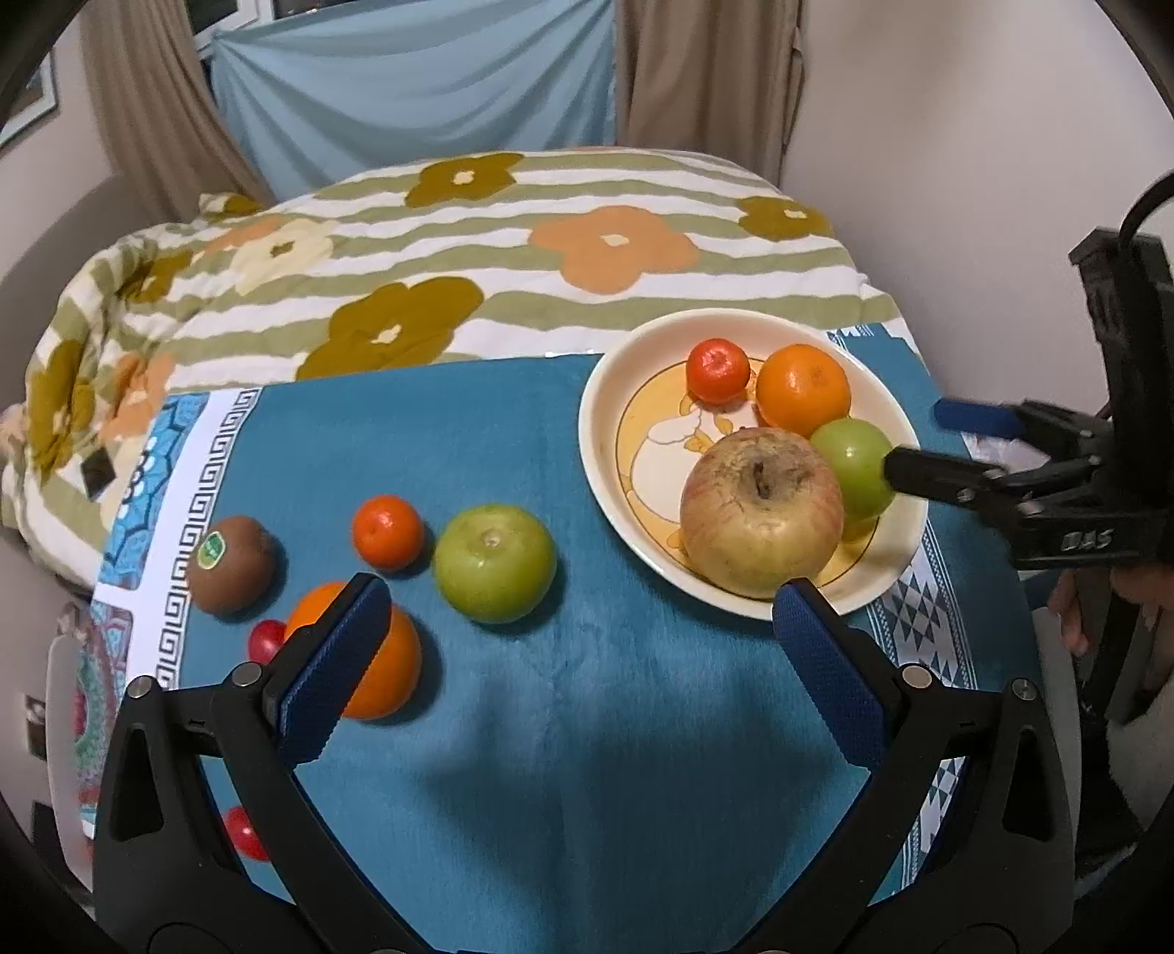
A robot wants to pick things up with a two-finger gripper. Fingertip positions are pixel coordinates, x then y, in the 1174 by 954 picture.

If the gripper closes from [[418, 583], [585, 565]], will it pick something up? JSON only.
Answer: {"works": true}

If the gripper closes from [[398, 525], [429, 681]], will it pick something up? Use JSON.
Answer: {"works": false, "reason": "misses"}

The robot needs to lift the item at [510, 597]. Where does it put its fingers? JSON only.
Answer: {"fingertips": [[427, 610], [574, 542]]}

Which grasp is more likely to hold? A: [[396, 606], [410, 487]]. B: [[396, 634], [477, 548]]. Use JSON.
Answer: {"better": "A", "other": "misses"}

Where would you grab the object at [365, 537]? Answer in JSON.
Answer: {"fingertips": [[354, 580], [438, 509]]}

